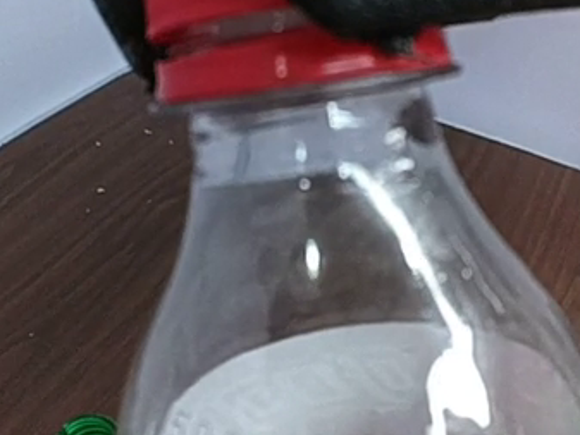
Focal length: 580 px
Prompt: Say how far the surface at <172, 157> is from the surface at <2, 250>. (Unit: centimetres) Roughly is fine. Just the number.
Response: 21

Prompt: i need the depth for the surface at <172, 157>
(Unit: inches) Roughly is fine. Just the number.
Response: 24

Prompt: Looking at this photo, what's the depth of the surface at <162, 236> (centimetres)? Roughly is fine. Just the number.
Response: 51

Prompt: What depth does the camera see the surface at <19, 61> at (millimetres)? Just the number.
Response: 617

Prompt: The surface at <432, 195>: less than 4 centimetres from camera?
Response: no

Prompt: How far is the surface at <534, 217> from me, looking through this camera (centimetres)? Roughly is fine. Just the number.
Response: 55

